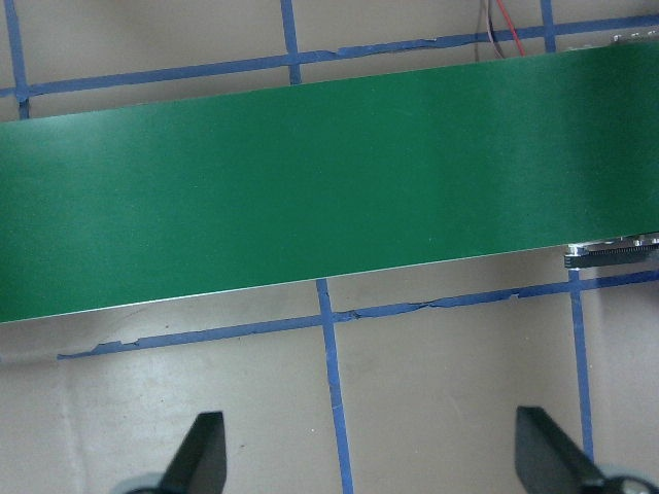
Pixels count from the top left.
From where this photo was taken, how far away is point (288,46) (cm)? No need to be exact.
approximately 43 cm
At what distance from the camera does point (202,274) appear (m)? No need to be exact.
approximately 0.37 m
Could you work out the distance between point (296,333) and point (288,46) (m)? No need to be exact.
approximately 0.26 m
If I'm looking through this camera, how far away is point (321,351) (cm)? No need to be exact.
approximately 45 cm
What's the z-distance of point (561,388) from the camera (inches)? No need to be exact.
approximately 18 in
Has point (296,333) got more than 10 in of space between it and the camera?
yep
